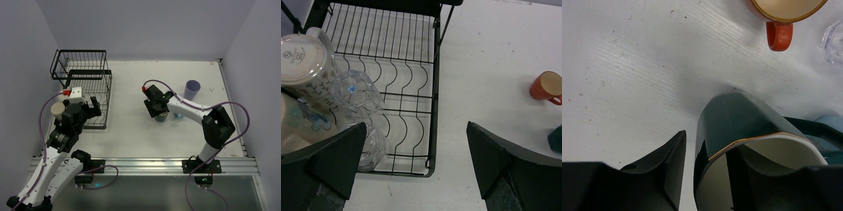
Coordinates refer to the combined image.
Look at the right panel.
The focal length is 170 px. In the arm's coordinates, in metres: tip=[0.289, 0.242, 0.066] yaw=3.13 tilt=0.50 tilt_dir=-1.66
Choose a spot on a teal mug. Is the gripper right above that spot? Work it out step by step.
Teal mug: at (737, 127)
Where the gripper would land: (704, 128)
Error right in the picture: about 0.020 m
Error up in the picture: about 0.020 m
Picture right, in the arm's axes = (cos(yaw), sin(yaw)) = (cos(3.13), sin(3.13)) = (-1.000, 0.012)
Picture up, in the arm's axes = (-sin(yaw), cos(yaw)) = (-0.012, -1.000)
Move = error right * picture right + error up * picture up = 0.020 * (-1.000, 0.012) + 0.020 * (-0.012, -1.000) = (-0.020, -0.020) m
New position = tip + move = (0.289, 0.242) + (-0.020, -0.020) = (0.269, 0.222) m
Distance to move = sqrt((-0.020)^2 + (-0.020)^2) = 0.028 m
Lined up (within 0.02 m)? 0.028 >= 0.02, so no
